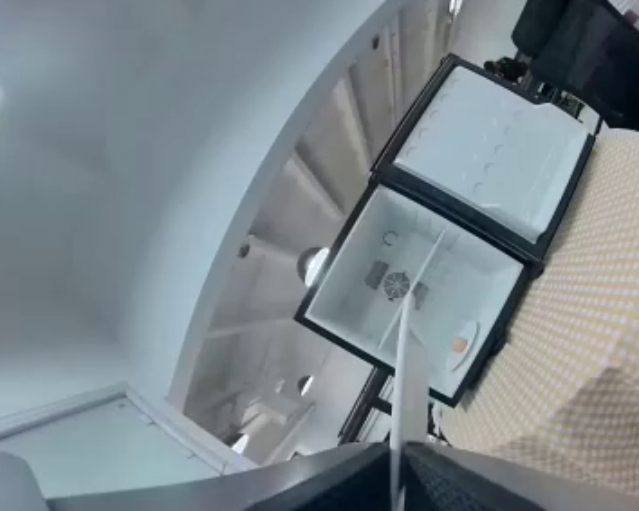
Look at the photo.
depth of point x=150, y=385 69.9 inches
How much distance separates the camera from point x=356, y=277? 35.0 inches
Which is closest to the camera between point x=163, y=241 and point x=520, y=217? point x=520, y=217
Compute the norm of the vector from point x=284, y=159 to point x=150, y=385. 71.4 inches
